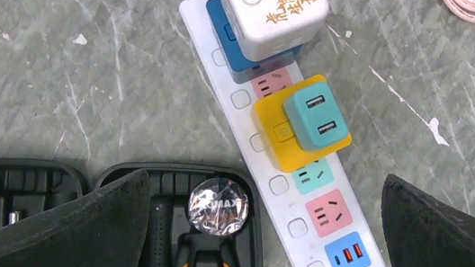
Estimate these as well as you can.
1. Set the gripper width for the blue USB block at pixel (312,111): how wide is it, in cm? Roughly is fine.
3 centimetres.
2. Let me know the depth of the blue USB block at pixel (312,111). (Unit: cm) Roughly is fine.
25 centimetres.
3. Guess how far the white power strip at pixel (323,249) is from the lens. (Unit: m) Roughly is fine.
0.35 metres.
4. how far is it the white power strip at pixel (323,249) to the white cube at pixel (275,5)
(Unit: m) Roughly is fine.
0.22 metres.
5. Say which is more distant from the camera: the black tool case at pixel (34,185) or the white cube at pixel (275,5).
The black tool case.
